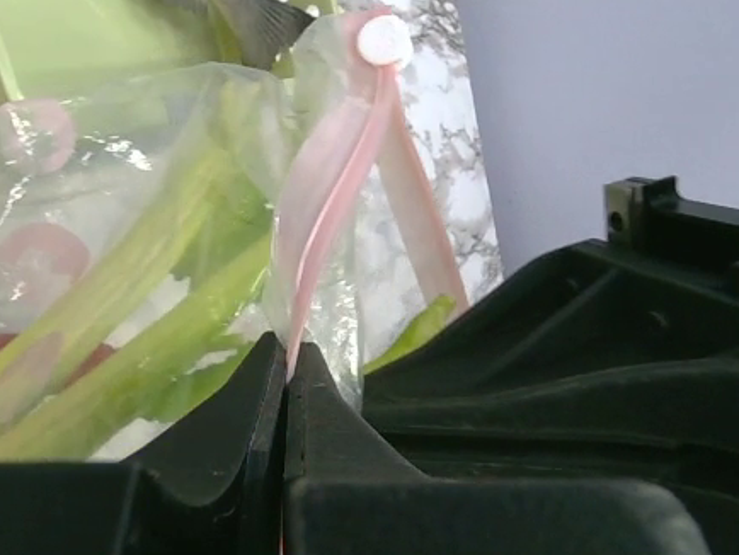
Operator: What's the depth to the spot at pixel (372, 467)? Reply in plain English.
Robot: It's 79 millimeters away.
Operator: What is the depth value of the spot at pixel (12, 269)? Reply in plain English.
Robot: Approximately 203 millimeters.
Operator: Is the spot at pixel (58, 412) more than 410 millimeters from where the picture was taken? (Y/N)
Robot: N.
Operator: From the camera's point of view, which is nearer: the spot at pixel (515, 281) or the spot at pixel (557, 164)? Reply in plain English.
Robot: That's the spot at pixel (515, 281).
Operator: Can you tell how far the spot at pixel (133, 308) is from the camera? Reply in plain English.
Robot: 184 millimeters, roughly.
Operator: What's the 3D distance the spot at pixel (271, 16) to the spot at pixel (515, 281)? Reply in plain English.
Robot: Estimated: 243 millimeters.
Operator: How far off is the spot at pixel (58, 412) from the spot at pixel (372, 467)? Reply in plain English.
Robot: 121 millimeters
